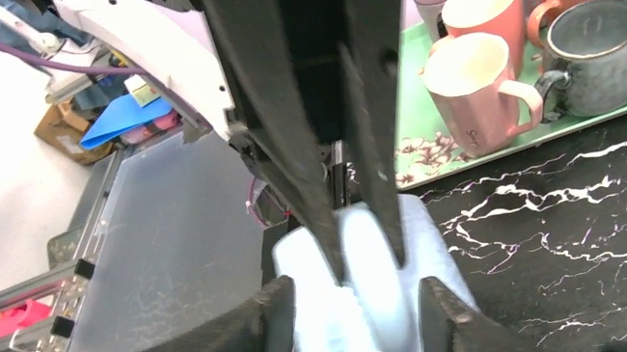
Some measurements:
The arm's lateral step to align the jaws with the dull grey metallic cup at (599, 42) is 21.6 cm right.
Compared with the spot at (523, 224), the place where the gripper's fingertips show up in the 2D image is lower.
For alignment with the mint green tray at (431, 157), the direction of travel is right.
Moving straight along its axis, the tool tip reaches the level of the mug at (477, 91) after 26.2 cm.
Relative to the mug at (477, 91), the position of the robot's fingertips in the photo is lower.
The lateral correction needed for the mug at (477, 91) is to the right.
